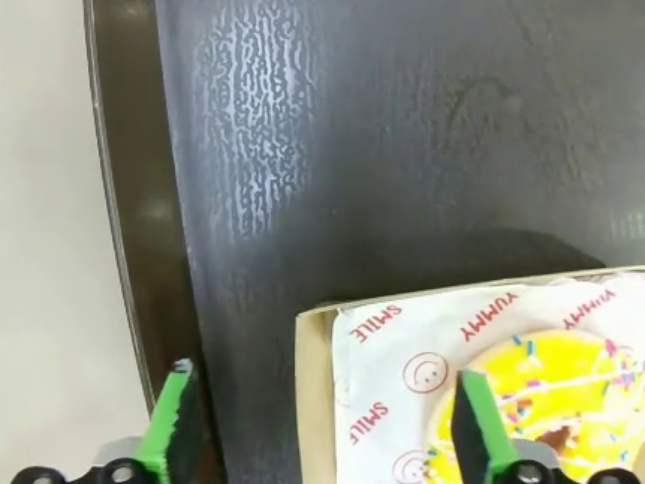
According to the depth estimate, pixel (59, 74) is fifteen inches from the camera.
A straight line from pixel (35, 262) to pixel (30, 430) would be seven inches long.
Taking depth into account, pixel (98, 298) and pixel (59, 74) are seven inches apart.
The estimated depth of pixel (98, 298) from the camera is sixteen inches.
